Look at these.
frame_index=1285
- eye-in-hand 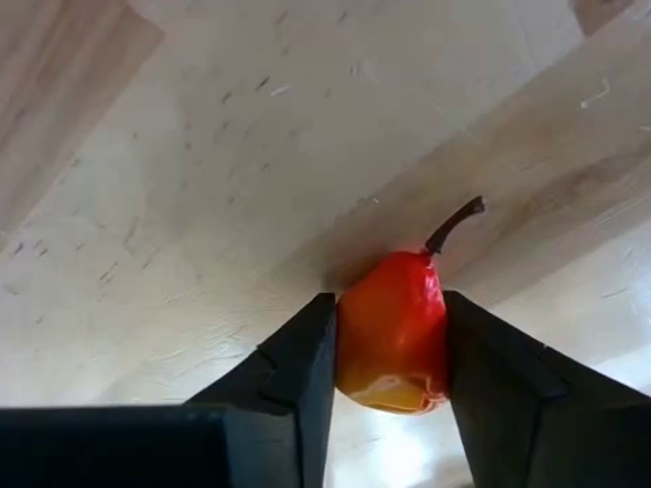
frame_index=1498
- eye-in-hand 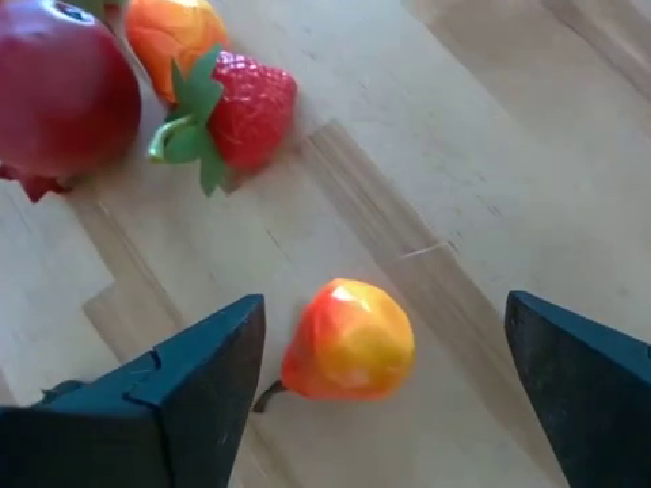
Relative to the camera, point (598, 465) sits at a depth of 2.8 inches.
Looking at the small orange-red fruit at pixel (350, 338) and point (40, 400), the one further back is point (40, 400).
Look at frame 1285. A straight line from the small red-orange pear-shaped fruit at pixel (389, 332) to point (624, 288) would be 3.2 inches long.
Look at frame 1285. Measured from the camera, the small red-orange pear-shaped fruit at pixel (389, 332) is 3.6 inches away.
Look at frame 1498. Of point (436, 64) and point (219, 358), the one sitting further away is point (436, 64).
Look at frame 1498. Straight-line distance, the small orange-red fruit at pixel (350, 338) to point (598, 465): 2.1 inches.
